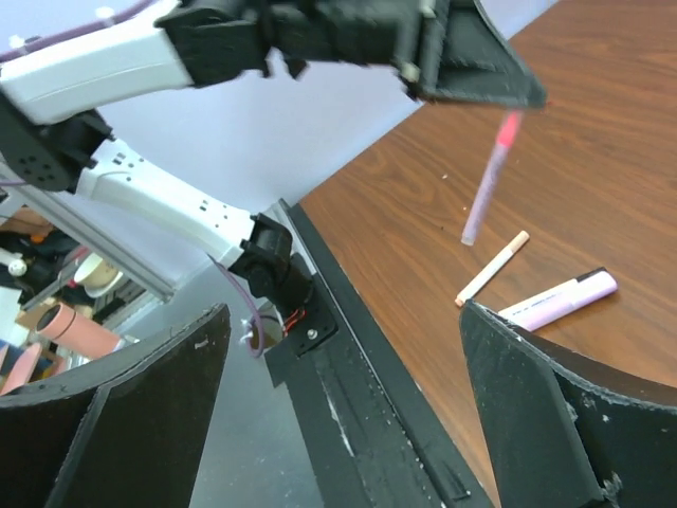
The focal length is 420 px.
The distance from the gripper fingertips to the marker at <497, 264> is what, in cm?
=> 39.2 centimetres
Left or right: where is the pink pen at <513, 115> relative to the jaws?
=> Right
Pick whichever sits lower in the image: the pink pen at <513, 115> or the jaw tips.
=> The jaw tips
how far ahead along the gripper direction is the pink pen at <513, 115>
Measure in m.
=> 0.194 metres
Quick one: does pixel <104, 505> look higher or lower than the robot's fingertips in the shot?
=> Lower
